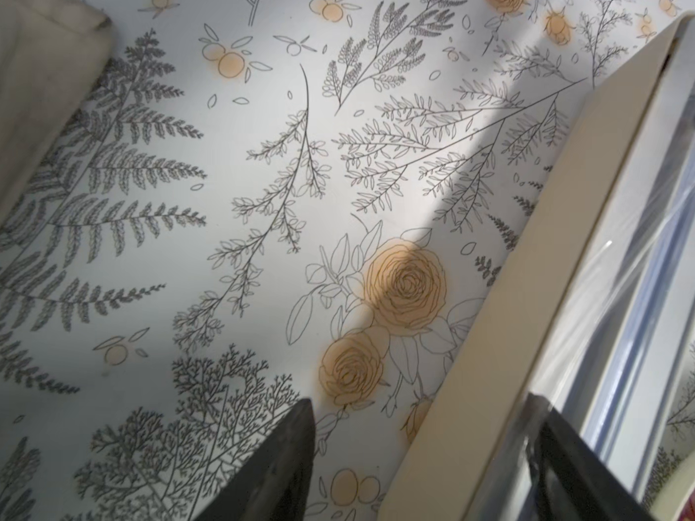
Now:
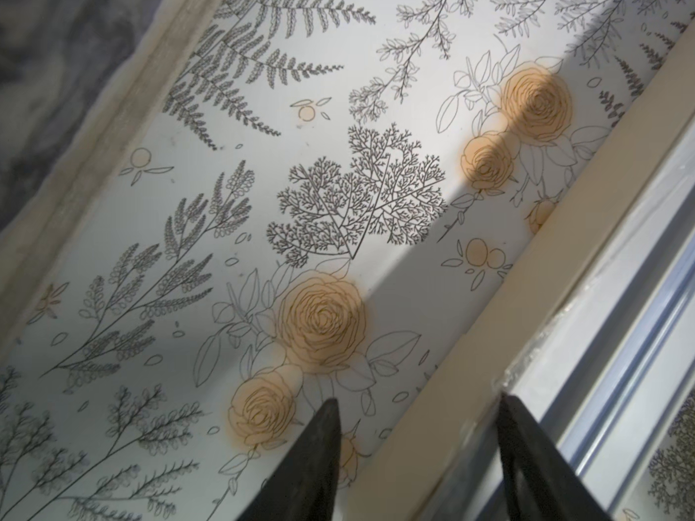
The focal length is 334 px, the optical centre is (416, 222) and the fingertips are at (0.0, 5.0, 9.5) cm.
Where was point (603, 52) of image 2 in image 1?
[475, 213]
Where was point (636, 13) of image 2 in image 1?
[507, 163]
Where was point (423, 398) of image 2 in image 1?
out of view
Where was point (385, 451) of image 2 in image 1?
out of view
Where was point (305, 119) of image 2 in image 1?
[114, 362]
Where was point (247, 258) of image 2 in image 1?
out of view
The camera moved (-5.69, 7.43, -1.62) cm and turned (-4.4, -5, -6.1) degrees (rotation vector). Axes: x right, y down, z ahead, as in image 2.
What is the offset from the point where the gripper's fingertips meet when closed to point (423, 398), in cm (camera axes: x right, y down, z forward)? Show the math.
Same point in image 1: out of view, so can't triangulate
Depth by eye: about 14.6 cm
Right of the camera: about 0.3 cm
Down from the camera: about 7.2 cm
Offset = (right, down, depth) - fingertips = (0.3, 7.2, 14.6) - (0.0, 5.0, 9.5) = (0.3, 2.2, 5.1) cm
Would closing now pinch that exact spot? no
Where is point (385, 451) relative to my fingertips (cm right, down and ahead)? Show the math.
Same point in image 1: out of view, so can't triangulate
Depth by eye: about 14.2 cm
Right of the camera: about -1.3 cm
Down from the camera: about 9.1 cm
Offset = (right, down, depth) - fingertips = (-1.3, 9.1, 14.2) - (0.0, 5.0, 9.5) = (-1.3, 4.1, 4.7) cm
Would closing now pinch that exact spot? no
